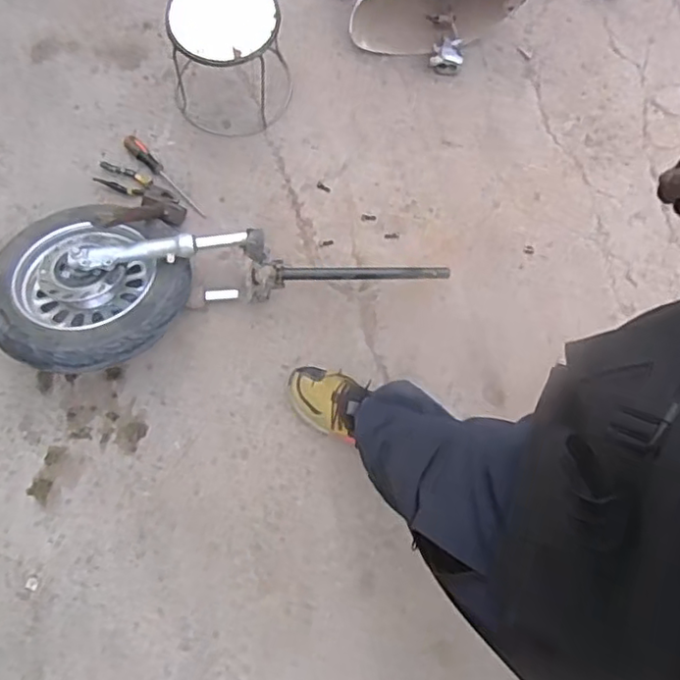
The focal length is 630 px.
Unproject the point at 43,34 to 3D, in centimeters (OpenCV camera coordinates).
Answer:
(-70.2, -72.4, 144.2)

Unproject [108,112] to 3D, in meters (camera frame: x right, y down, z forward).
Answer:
(-0.522, -0.514, 1.387)

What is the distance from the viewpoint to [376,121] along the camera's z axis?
138.8 centimetres

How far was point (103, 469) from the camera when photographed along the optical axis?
1222 mm

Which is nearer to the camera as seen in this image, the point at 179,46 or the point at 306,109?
the point at 179,46

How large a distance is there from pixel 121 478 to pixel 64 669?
317 millimetres

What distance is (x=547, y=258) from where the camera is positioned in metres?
1.328

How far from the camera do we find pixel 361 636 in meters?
1.163

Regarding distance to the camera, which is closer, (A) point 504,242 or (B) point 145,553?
(B) point 145,553

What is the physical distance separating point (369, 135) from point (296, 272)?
1.315ft

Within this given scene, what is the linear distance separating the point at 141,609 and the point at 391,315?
2.286 feet

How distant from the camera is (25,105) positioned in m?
1.405

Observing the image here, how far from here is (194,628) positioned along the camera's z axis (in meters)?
1.157

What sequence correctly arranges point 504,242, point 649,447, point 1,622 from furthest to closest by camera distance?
point 504,242
point 1,622
point 649,447

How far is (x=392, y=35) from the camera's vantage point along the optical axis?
1.394m

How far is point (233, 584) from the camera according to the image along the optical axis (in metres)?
1.183

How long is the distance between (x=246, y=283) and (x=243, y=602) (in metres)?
0.576

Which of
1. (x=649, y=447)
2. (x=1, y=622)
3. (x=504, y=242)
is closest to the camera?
(x=649, y=447)

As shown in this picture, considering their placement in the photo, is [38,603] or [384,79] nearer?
[38,603]

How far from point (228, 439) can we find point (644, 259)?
37.09 inches

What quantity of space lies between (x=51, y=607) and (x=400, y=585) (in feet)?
2.011

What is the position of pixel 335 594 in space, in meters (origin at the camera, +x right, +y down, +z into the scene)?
(-0.008, 0.448, 1.176)

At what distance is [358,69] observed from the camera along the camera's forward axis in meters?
1.417
